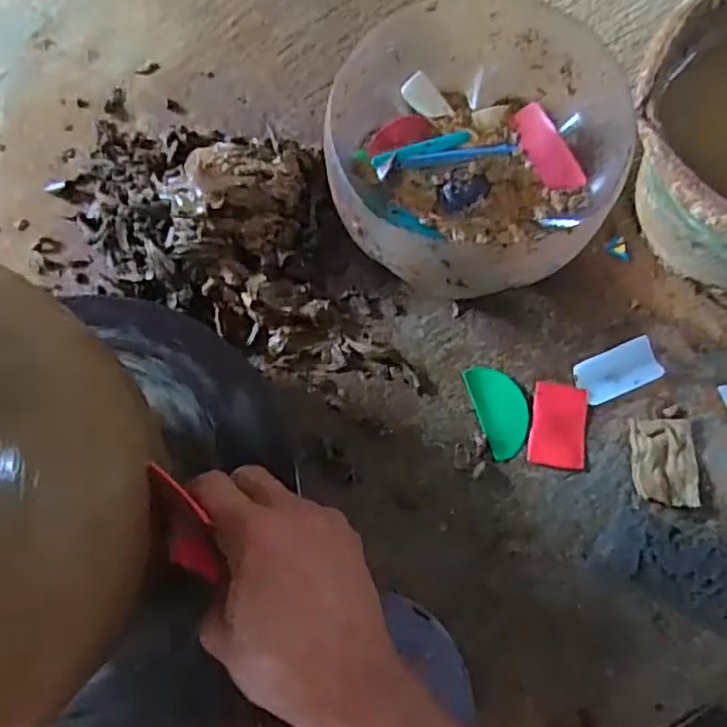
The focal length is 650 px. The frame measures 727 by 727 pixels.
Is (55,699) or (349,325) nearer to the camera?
(55,699)

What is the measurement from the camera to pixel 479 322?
1.984ft

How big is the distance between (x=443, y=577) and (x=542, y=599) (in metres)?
0.083

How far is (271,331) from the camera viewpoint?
597 millimetres

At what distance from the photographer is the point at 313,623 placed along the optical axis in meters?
0.291

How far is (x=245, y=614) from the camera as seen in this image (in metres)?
0.290

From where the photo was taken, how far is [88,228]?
0.631 meters

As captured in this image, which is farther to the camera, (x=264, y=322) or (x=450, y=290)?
(x=264, y=322)

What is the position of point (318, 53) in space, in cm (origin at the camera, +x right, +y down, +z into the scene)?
(-4.8, -32.6, 68.3)

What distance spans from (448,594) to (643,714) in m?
0.180

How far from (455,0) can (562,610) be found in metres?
0.524

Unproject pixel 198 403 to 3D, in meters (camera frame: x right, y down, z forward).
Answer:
(-0.128, 0.031, 0.500)

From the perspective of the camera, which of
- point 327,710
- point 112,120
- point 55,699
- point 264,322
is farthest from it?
point 112,120

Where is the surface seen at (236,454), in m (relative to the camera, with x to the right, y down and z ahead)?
(-0.095, 0.068, 0.484)

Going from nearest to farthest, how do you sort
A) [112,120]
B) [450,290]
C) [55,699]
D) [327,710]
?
[327,710] < [55,699] < [450,290] < [112,120]

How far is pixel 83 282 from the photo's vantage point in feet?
2.056

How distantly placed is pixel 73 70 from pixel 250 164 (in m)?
0.257

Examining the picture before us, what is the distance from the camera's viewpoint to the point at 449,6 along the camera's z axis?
1.859 feet

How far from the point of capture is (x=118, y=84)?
0.675m

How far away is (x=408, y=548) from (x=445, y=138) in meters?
0.388

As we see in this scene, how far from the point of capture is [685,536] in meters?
0.497

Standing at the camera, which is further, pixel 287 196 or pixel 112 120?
pixel 112 120

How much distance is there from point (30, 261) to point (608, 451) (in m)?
0.570
